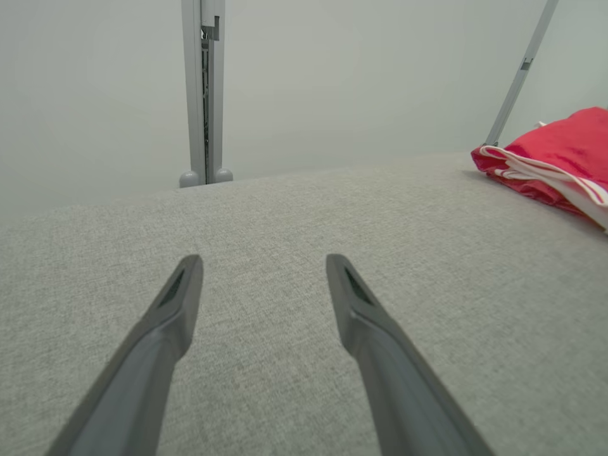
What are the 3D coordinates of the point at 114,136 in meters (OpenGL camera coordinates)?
(-0.318, 0.154, -0.488)

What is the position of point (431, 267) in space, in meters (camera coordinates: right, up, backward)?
(0.080, -0.025, -0.207)

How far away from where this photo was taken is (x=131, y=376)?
0.06m

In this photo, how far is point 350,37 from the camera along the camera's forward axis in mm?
625

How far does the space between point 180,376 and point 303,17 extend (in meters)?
0.63

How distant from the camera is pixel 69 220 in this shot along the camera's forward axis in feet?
0.67

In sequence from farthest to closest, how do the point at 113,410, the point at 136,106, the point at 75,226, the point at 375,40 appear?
the point at 375,40
the point at 136,106
the point at 75,226
the point at 113,410

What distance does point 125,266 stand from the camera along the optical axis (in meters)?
0.17

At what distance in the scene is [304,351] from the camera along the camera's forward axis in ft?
0.45

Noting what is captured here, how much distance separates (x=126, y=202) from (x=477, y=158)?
0.38 metres

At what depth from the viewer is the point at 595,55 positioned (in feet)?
2.83

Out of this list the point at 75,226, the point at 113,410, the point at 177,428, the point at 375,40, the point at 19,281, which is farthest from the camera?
the point at 375,40

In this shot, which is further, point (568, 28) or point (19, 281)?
point (568, 28)

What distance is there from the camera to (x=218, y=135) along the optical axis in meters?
0.60

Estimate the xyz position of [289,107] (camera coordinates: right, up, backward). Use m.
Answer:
(-0.031, 0.252, -0.648)

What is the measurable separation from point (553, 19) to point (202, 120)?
97.3cm

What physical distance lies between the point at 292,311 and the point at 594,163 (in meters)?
0.35

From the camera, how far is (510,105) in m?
0.96

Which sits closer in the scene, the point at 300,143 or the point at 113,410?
the point at 113,410

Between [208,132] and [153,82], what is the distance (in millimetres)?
136

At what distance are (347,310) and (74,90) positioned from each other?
54.2cm

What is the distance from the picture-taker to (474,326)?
0.551ft

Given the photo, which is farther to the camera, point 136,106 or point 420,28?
point 420,28
